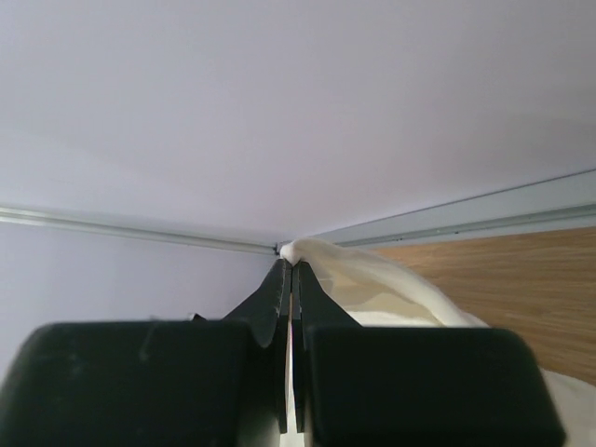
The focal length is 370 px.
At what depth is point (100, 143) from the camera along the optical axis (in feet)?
0.916

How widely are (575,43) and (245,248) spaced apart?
32.67 inches

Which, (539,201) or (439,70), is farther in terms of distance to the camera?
(539,201)

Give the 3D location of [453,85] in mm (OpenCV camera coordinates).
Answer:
(65, -58, 153)

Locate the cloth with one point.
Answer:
(372, 275)

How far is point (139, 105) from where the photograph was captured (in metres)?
0.208

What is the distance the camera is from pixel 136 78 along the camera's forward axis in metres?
0.178

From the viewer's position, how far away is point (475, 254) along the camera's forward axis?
11.29 inches

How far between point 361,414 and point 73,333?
0.027 metres

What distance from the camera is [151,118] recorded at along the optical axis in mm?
224

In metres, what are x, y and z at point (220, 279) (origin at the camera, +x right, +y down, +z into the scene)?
(-0.194, 0.139, 0.895)

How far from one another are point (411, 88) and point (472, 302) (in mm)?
193

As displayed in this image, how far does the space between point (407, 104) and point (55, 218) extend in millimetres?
829

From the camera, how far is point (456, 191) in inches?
12.08

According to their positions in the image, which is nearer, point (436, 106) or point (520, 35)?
point (520, 35)

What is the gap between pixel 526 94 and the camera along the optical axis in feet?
0.502

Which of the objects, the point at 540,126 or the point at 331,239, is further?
the point at 331,239

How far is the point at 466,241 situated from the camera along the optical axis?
11.71 inches
